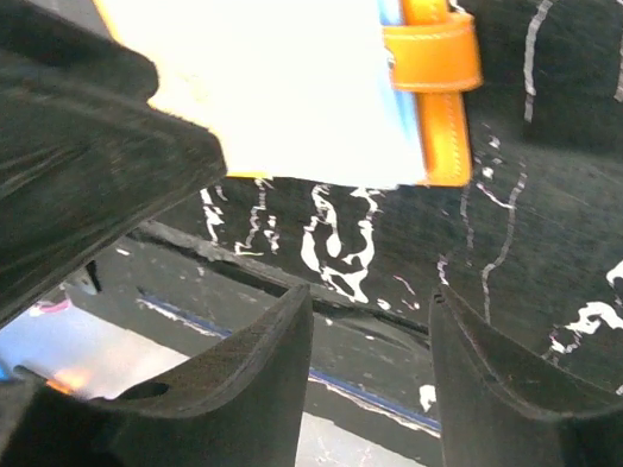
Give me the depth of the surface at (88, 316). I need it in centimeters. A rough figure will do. Roughly 50 centimeters.
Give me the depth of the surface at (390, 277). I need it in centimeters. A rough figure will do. 26 centimeters or so.
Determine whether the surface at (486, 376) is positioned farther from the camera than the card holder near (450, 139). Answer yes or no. No.
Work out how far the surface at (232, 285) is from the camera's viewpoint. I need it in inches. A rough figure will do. I'd estimate 14 inches.
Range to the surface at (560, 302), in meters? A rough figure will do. I'd estimate 0.21 meters.
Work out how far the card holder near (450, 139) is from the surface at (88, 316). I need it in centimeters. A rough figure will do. Approximately 42 centimeters.
